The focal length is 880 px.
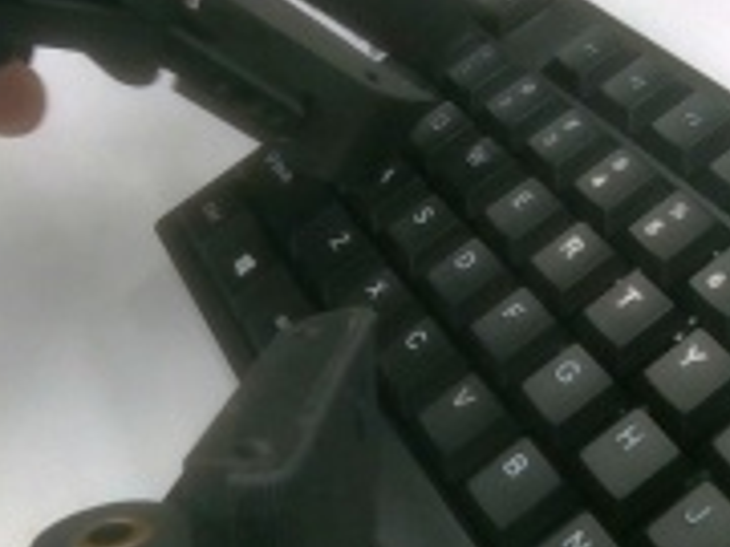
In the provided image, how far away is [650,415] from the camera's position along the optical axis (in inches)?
6.19

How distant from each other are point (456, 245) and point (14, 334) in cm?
14.0

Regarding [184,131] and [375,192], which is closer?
[375,192]

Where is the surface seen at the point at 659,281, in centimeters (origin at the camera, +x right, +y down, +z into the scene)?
(5.9, 0.2, 17.1)

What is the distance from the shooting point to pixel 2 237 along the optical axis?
29.7cm

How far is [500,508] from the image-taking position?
0.507 feet

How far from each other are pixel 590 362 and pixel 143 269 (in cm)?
14.4

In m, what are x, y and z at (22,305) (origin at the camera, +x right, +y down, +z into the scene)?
(-0.097, 0.010, 0.273)

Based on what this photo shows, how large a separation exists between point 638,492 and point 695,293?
0.041m

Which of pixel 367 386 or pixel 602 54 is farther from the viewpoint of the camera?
pixel 602 54

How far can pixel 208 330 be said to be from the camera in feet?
0.783

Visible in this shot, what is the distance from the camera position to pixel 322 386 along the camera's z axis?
0.084m

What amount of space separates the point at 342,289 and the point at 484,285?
35 millimetres

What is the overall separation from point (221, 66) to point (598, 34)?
10.4cm

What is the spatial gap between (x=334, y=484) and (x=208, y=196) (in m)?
0.170

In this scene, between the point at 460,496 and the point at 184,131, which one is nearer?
the point at 460,496

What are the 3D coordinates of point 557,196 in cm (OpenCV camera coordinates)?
(4.4, -1.7, 19.6)

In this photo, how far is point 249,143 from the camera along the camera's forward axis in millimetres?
277

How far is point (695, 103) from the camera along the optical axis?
0.619 feet

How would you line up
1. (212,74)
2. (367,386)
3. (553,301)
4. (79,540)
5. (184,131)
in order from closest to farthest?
1. (79,540)
2. (367,386)
3. (212,74)
4. (553,301)
5. (184,131)

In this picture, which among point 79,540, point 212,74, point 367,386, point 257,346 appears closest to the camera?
point 79,540

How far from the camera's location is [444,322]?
7.48 inches

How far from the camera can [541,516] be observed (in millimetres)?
152
